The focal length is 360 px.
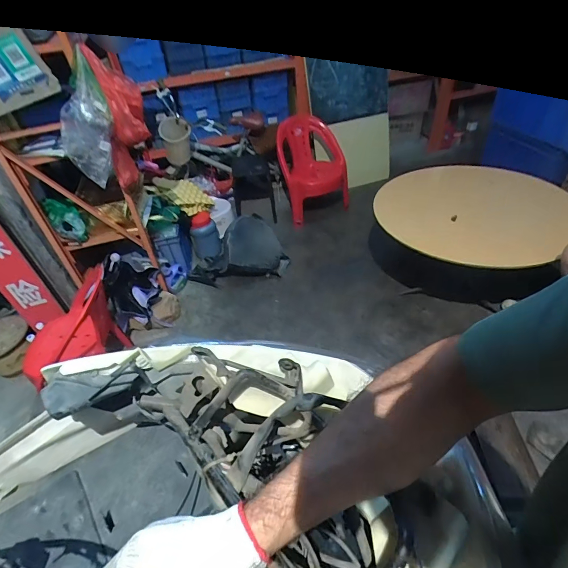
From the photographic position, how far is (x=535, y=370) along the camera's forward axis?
0.27m

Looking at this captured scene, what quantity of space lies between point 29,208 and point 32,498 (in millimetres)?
1625

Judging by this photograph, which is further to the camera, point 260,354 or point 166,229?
point 166,229

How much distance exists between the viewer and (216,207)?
9.165 feet

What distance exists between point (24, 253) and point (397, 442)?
1.96m

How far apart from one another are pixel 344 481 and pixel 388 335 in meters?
1.62

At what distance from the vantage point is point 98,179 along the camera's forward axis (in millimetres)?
1555

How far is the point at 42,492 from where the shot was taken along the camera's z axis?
479 mm

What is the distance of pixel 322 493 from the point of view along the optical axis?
0.942 ft

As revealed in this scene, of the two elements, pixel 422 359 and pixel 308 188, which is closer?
pixel 422 359

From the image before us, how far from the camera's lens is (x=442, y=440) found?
12.28 inches

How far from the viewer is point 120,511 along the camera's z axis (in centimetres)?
46.5

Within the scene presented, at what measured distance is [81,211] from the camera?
1.87 meters

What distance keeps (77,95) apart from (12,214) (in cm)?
63.8

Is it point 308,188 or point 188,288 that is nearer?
point 188,288

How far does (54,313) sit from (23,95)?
1.07 meters

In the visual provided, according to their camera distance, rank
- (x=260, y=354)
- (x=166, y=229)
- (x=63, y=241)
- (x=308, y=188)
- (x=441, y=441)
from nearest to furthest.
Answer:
(x=441, y=441), (x=260, y=354), (x=63, y=241), (x=166, y=229), (x=308, y=188)

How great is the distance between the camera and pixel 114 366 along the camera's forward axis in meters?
0.44

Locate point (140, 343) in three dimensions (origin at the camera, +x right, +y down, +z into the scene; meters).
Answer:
(-0.804, 0.333, 2.001)

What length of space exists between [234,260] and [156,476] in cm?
185.7

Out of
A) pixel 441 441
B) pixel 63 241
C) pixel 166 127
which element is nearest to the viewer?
pixel 441 441

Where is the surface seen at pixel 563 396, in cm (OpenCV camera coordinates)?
(21.1, 8.5, 27.0)

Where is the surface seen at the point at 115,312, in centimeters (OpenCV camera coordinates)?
(-91.1, 15.5, 193.0)
